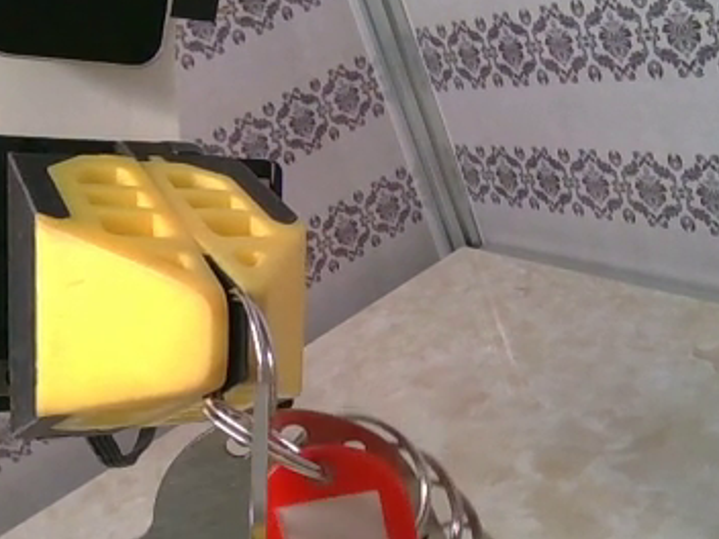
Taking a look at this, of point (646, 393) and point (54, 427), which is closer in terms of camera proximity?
point (54, 427)

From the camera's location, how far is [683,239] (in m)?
0.713

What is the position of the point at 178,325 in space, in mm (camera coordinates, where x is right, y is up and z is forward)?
(-27, -8, 119)

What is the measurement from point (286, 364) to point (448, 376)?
1.881 feet

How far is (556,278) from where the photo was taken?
0.790 metres

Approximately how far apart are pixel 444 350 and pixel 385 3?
0.375 metres

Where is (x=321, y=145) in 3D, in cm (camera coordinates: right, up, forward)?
(-4.3, 13.3, 87.7)

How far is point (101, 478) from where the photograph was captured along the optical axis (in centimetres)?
74.4

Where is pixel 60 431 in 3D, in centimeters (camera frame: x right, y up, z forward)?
(-5.5, -3.0, 14.0)

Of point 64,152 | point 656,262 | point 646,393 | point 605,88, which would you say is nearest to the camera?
point 64,152

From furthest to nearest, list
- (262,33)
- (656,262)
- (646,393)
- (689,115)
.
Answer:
(262,33)
(656,262)
(689,115)
(646,393)

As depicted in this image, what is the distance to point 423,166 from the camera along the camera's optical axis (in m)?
0.933

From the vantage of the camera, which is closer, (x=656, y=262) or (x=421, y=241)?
(x=656, y=262)

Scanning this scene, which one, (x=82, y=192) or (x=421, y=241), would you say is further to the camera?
(x=421, y=241)

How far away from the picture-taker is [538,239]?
2.876 ft

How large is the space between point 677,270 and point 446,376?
222 mm

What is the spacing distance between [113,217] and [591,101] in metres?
0.647

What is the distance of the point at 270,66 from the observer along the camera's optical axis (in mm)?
832

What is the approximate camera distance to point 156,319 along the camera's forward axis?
0.393ft

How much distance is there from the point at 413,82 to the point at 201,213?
77.7 centimetres

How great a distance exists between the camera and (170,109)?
19.7cm

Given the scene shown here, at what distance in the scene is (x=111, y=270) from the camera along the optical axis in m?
0.122

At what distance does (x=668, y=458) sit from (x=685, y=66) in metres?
0.290
